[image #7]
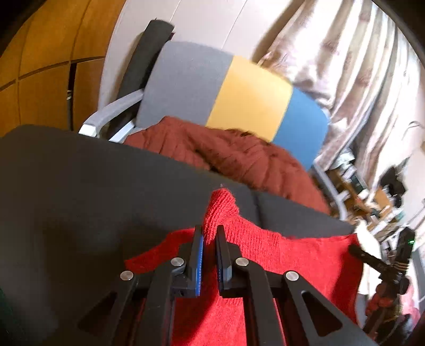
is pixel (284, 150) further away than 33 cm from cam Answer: Yes.
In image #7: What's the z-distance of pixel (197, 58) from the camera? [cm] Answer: 65.0
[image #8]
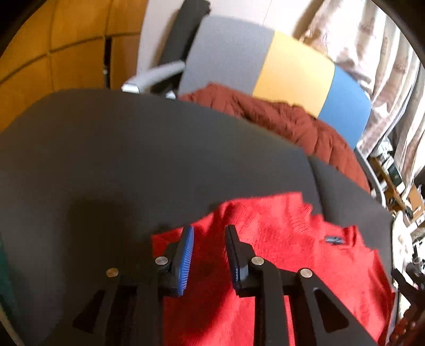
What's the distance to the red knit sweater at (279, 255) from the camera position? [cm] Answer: 14.4
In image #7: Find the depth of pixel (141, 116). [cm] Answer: 78.5
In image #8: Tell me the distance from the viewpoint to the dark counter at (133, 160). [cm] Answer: 20.8
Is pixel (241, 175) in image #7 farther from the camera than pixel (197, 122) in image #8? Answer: Yes.
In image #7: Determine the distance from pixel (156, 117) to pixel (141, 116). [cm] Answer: 9.0
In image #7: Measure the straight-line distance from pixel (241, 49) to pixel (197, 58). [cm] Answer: 34.2
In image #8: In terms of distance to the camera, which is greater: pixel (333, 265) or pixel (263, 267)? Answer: pixel (333, 265)
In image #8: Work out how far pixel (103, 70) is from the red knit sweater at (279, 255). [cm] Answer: 115.6
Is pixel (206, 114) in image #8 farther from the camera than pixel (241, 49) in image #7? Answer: No.
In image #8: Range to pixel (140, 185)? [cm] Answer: 18.7
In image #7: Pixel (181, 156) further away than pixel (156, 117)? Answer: No.
